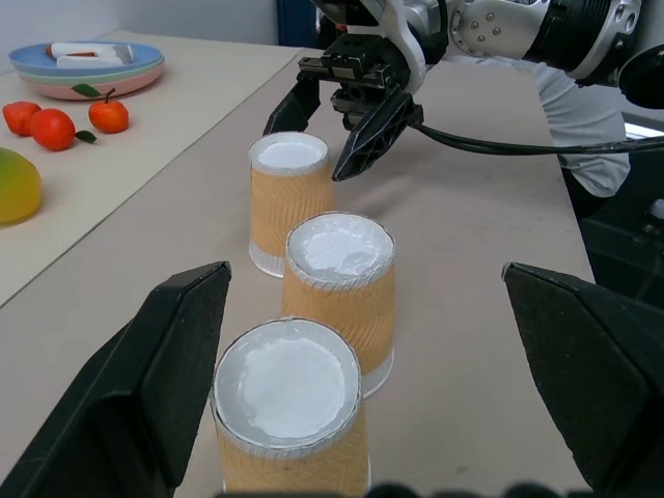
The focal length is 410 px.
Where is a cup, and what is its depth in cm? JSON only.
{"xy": [292, 168], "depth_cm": 25.9}
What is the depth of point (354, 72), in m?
0.28
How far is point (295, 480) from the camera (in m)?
0.13
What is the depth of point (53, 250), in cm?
32.2
